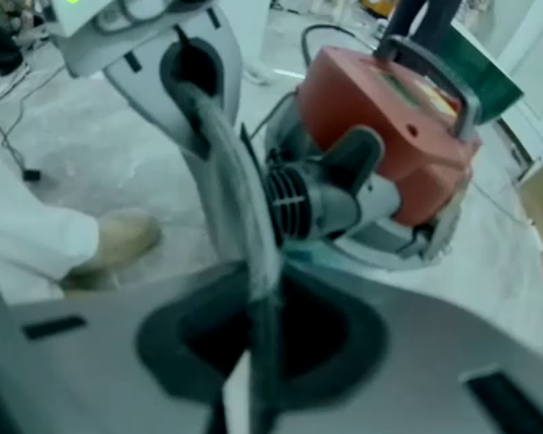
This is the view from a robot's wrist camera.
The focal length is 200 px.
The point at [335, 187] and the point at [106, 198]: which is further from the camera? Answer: The point at [106, 198]
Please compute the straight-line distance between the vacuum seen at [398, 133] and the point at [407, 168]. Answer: 2.8 cm
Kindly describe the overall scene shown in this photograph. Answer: The photograph shows a cluttered indoor area with a pale floor, viewed past the grey and black parts of a gripper in the foreground. A red machine resembling a vacuum cleaner, with a dark handle and a ribbed hose fitting, stands on the floor. A tan shoe and pale trouser leg are visible on the left, while dark-clothed legs and a green panel appear in the upper right.
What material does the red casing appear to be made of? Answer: The red casing appears to be made of hard plastic.
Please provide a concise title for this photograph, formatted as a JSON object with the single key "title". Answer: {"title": "Red Machine on a Pale Floor Beyond a Gripper"}
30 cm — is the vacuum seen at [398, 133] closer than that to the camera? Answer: Yep
